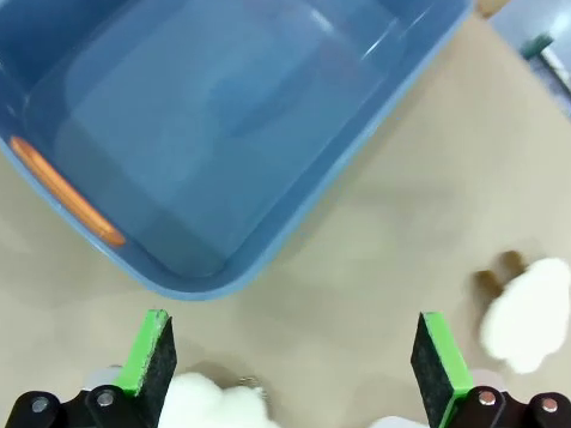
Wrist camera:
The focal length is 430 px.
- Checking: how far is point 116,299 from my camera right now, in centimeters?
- Maybe 26.9 centimeters.
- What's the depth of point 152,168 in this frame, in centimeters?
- About 27.7 centimeters from the camera.
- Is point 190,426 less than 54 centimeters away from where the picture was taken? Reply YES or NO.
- YES
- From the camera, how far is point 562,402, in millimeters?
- It's about 85 millimeters away.
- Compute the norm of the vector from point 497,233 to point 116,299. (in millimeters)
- roughly 298 millimeters
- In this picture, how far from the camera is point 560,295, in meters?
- About 0.298 meters from the camera.
